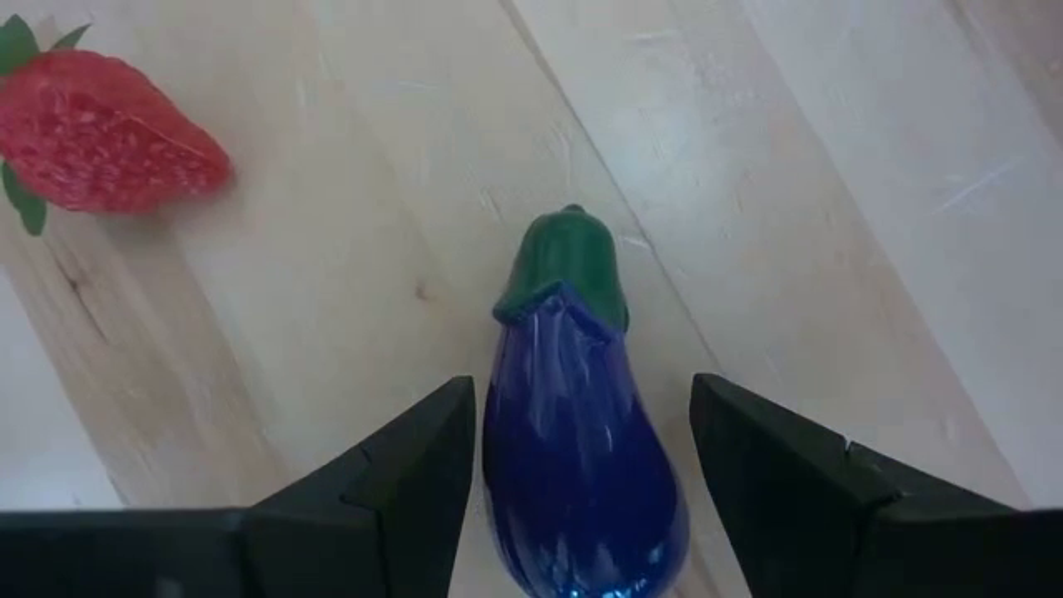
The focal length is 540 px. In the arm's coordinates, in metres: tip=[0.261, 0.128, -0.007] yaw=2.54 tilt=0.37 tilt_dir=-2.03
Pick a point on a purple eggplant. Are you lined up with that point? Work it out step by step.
Purple eggplant: pixel (572, 449)
Going straight down, the gripper lands at: (588, 395)
Error right in the picture ~ -0.004 m
Error up in the picture ~ -0.007 m
Picture right, in the arm's axes = (cos(yaw), sin(yaw)) = (cos(2.54), sin(2.54)) = (-0.824, 0.566)
Picture up, in the arm's axes = (-sin(yaw), cos(yaw)) = (-0.566, -0.824)
Move = error right * picture right + error up * picture up = -0.004 * (-0.824, 0.566) + (-0.007) * (-0.566, -0.824) = (0.007, 0.004) m
Goal = tip + move = (0.261, 0.128) + (0.007, 0.004) = (0.268, 0.132) m
Length of the move = sqrt(0.007**2 + 0.004**2) = 0.008 m
Lined up (within 0.02 m)? 0.008 < 0.02, so yes
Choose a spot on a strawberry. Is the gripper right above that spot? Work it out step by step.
Strawberry: pixel (108, 135)
Going straight down, the gripper lands at: (588, 395)
Error right in the picture ~ -0.093 m
Error up in the picture ~ 0.050 m
Picture right, in the arm's axes = (cos(yaw), sin(yaw)) = (cos(2.54), sin(2.54)) = (-0.824, 0.566)
Picture up, in the arm's axes = (-sin(yaw), cos(yaw)) = (-0.566, -0.824)
Move = error right * picture right + error up * picture up = -0.093 * (-0.824, 0.566) + 0.050 * (-0.566, -0.824) = (0.048, -0.094) m
Goal = tip + move = (0.261, 0.128) + (0.048, -0.094) = (0.309, 0.034) m
Length of the move = sqrt(0.048**2 + (-0.094)**2) = 0.106 m
Lined up (within 0.02 m)? 0.106 >= 0.02, so no
